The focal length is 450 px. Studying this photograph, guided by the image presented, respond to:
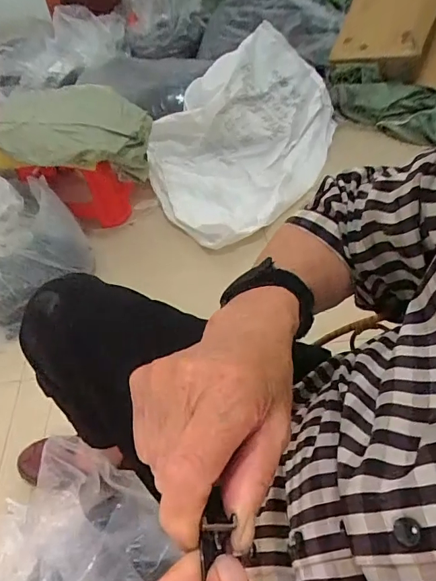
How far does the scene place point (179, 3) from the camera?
1.569m

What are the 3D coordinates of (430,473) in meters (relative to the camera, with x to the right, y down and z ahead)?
(0.096, 0.083, 0.204)

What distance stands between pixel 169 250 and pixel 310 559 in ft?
3.857

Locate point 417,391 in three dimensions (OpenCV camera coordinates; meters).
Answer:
(0.110, 0.056, 0.250)

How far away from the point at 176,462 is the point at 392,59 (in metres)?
1.678

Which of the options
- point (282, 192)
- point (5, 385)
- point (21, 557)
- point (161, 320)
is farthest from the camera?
point (282, 192)

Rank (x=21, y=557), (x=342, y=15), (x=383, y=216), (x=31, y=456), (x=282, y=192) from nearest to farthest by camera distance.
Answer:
(x=383, y=216)
(x=21, y=557)
(x=31, y=456)
(x=282, y=192)
(x=342, y=15)

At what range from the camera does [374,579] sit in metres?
0.201

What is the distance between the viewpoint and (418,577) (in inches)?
7.49

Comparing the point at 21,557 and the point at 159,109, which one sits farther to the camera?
the point at 159,109

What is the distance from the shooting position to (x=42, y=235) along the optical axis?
113.2 centimetres

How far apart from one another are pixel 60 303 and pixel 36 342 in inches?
2.27

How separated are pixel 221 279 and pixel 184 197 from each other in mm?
319

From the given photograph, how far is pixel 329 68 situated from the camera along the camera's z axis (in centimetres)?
150.9

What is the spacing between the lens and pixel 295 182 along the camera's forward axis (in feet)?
4.478

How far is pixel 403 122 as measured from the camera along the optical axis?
4.867 feet

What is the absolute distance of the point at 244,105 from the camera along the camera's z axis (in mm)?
1432

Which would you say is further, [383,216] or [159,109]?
[159,109]

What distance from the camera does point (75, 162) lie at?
1145 mm

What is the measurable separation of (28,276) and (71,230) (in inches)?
7.42

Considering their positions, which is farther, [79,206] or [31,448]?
[79,206]

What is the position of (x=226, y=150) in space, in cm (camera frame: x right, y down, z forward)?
(2.7, -44.6, 144.5)

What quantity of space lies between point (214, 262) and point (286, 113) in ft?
1.794
